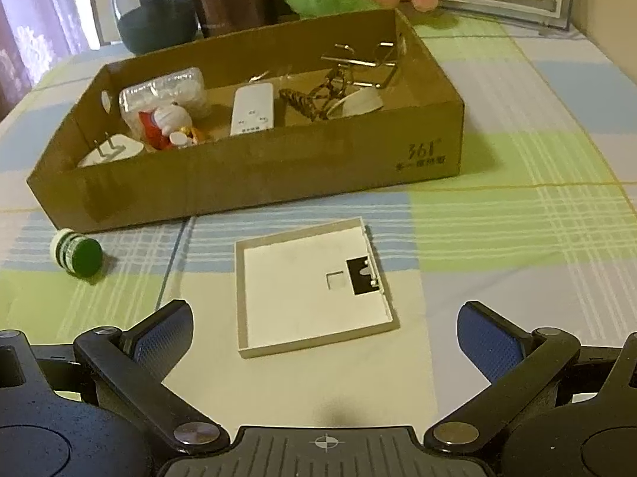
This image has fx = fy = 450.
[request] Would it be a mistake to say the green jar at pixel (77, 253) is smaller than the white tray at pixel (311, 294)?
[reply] no
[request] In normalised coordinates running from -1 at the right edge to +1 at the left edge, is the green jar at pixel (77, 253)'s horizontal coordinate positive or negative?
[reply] positive
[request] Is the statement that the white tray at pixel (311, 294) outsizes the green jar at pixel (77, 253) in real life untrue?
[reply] no
